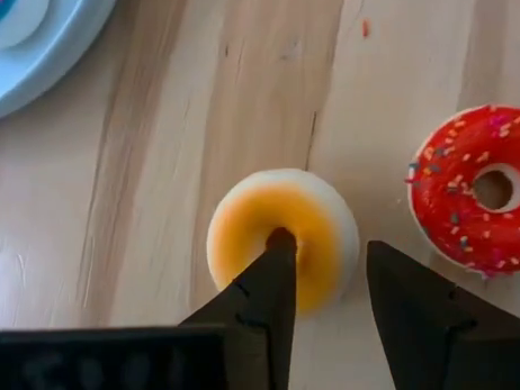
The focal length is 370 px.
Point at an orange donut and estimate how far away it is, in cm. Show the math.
Location: (283, 198)
Opposite edges: (214, 215), (356, 259)
Apparent size = √((356 − 214)² + (259 − 215)²) = 149 px
True size ≈ 4.7 cm
Depth = focal length × true size / apparent size = 370 × 4.7 / 149 = 11.7 cm
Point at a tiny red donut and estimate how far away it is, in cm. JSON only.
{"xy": [505, 239], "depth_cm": 10.1}
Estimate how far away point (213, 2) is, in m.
0.135
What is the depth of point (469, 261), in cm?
10.4
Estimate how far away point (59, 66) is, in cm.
13.1
